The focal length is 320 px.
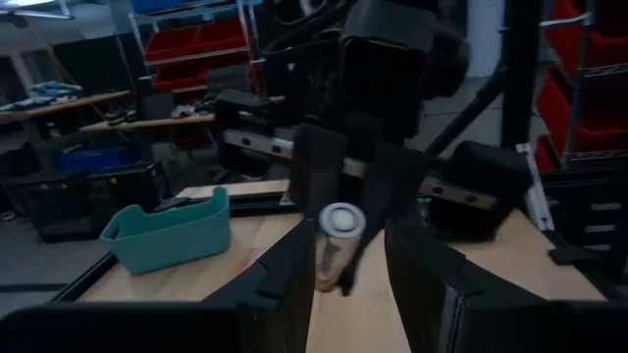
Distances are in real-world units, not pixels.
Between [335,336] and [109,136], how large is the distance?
3437 mm

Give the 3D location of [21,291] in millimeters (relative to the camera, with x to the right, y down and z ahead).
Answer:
(-1813, 692, 1934)

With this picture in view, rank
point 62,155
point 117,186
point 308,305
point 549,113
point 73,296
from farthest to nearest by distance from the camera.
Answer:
point 62,155
point 117,186
point 549,113
point 73,296
point 308,305

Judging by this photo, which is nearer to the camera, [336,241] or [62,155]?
[336,241]

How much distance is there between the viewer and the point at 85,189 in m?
2.359

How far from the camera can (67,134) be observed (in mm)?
2960

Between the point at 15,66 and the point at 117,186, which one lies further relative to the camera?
the point at 15,66

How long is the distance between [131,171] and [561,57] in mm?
2520

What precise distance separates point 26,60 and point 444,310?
520.4cm

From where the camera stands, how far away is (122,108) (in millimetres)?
3029

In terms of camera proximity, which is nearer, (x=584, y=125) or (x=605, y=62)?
(x=605, y=62)

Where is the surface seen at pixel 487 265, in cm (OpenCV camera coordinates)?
(23.8, 12.0, 43.8)

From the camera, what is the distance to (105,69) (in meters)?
3.746

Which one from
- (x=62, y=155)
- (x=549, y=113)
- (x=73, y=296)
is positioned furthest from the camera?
(x=62, y=155)

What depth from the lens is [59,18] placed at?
3823mm

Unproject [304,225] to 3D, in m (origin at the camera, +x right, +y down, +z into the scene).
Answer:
(-0.004, 0.014, 0.099)

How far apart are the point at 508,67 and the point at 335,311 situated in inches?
18.41

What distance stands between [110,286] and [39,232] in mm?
2702

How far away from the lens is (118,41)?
3.678 metres

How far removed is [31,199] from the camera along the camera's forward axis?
2.413 meters

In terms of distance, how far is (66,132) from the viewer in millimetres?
2995

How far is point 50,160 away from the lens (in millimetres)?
2782

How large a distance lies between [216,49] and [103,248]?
6.965 ft
